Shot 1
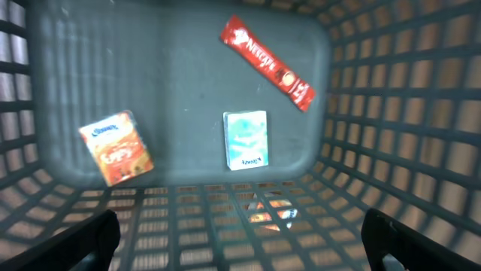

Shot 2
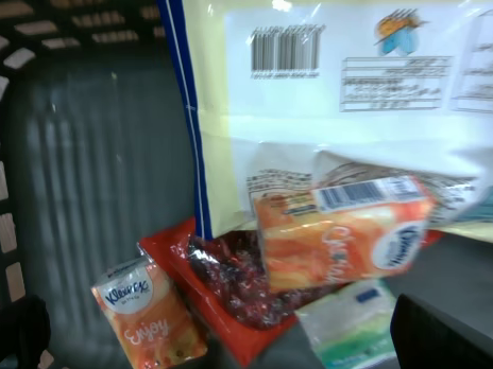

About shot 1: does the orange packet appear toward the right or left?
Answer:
left
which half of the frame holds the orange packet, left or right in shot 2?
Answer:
right
